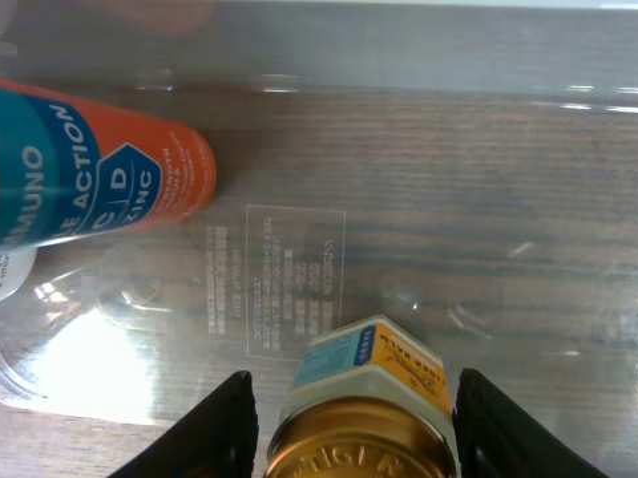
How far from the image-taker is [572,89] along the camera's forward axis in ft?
0.36

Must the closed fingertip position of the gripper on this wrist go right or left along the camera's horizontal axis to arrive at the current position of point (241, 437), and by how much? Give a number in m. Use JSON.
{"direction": "left", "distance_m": 0.023}

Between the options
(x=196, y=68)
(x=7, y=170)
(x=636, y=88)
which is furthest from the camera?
(x=196, y=68)

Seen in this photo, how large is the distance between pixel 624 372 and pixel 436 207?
7.5cm

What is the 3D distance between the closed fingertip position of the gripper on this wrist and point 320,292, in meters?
0.04

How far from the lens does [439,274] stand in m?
0.12

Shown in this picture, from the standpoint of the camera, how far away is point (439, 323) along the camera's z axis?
0.13 meters

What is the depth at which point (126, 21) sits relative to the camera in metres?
0.13

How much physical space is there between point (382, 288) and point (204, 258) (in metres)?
0.06

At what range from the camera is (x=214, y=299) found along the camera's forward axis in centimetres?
14.2

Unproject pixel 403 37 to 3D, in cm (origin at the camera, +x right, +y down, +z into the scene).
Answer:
(2.3, -5.5, 11.5)

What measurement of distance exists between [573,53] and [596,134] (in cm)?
2.2

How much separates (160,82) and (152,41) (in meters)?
0.01

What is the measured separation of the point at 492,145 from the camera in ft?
0.38

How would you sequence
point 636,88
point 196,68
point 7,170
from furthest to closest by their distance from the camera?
point 196,68, point 636,88, point 7,170

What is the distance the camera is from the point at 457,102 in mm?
115

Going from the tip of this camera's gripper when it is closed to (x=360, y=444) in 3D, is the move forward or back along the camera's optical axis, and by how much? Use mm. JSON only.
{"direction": "back", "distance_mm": 26}

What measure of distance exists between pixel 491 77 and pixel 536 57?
0.01m

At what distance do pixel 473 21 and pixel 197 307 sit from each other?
0.386ft

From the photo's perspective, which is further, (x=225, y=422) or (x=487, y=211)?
(x=487, y=211)

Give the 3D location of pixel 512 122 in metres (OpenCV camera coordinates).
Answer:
(0.053, -0.032, 0.113)

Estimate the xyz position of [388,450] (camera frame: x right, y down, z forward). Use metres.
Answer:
(0.011, 0.034, 0.068)

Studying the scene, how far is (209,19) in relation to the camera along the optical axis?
0.409 ft

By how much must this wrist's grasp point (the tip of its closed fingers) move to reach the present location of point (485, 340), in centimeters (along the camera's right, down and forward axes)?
(4.2, -0.3, 3.2)

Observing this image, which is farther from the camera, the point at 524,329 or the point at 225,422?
the point at 524,329

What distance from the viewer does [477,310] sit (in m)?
0.12

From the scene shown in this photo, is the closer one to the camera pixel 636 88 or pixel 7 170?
pixel 7 170
